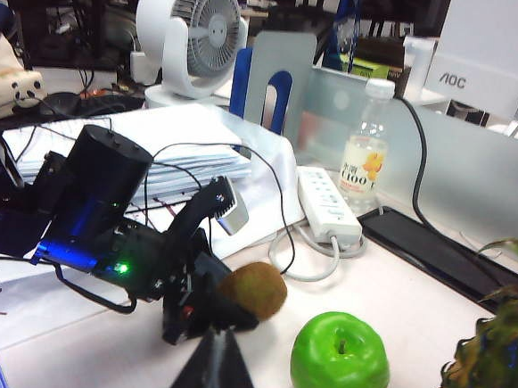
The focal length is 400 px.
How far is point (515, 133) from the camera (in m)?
0.708
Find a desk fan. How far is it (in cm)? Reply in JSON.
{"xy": [191, 26], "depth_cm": 79.2}
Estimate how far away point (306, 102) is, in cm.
81.4
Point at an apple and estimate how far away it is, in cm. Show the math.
Pixel: (337, 354)
Endpoints: (291, 352), (384, 352)
Size in pixels = 384 - 291 = 93 px
Real size: about 7.3 cm
Distance = focal length * real size / size in pixels = 400 * 7.3 / 93 = 31.4 cm
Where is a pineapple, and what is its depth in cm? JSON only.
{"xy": [496, 361], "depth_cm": 20.4}
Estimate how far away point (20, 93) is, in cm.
74.4
